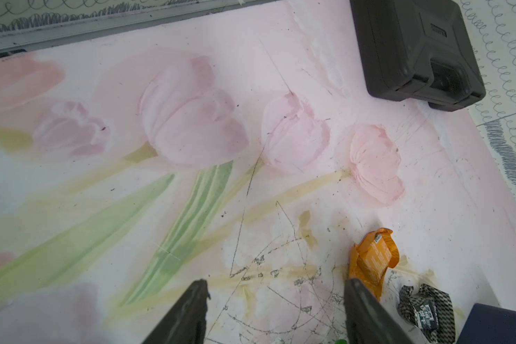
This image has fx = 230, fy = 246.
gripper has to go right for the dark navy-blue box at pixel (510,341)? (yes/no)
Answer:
yes
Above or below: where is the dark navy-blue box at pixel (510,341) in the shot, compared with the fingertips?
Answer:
below
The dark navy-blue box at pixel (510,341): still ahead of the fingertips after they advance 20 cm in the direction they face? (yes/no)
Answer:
no
